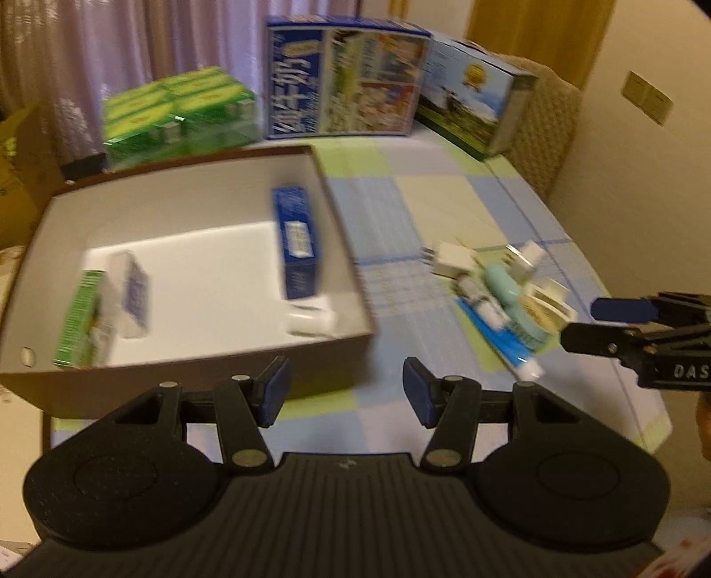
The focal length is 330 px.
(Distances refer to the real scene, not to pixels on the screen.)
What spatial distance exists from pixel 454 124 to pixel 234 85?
442 millimetres

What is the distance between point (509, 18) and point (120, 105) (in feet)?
2.900

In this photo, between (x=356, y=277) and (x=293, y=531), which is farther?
(x=356, y=277)

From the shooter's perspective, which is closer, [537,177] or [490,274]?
[490,274]

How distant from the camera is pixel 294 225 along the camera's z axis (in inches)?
13.68

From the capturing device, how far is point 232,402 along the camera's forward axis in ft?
0.272

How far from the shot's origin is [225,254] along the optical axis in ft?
1.295

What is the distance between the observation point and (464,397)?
0.287 feet

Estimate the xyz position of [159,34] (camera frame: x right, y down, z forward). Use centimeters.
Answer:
(-75.2, -98.4, 88.0)

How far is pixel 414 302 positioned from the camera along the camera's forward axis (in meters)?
0.389

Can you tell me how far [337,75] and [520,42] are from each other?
0.540 metres

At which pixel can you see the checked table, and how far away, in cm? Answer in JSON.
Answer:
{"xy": [444, 195], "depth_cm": 52.1}

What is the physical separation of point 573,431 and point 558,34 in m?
1.024

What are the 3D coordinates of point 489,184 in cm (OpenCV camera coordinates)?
(26.7, -18.3, 56.4)

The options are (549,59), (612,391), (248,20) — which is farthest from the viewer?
(248,20)

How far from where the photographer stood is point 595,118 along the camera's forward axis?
0.730 m

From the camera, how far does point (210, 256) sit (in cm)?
39.1

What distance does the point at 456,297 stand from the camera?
1.312 ft
